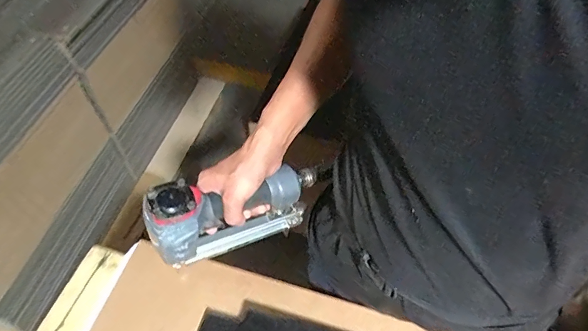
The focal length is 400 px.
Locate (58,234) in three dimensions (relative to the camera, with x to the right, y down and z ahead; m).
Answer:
(-0.677, 0.197, 1.151)

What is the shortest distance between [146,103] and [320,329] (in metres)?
1.132

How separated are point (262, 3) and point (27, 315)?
1882 millimetres

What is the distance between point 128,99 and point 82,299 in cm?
86.8

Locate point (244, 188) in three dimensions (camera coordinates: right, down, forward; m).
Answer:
(-0.060, 0.028, 0.488)

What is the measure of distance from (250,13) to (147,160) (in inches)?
45.62

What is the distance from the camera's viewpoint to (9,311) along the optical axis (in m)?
1.037

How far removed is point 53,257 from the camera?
45.08 inches

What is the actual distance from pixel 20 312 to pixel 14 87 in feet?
1.950

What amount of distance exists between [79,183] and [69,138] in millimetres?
156

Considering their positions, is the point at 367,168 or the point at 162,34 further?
the point at 162,34

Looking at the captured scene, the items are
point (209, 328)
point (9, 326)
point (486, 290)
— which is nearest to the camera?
point (486, 290)

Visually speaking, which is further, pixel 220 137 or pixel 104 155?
pixel 220 137

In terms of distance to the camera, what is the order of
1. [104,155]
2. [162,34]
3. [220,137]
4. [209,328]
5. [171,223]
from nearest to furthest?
1. [171,223]
2. [209,328]
3. [104,155]
4. [162,34]
5. [220,137]

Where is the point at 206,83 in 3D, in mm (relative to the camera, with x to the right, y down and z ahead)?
(-383, -356, 1746)

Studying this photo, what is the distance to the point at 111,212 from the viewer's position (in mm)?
1356

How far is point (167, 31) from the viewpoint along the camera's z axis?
1459 millimetres

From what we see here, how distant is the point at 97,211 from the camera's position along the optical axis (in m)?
1.295

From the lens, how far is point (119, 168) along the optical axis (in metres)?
1.353

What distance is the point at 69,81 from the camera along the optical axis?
3.432ft

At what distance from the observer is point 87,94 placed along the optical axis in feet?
3.697

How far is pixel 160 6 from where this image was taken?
1.390m

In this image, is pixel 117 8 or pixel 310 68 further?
pixel 117 8
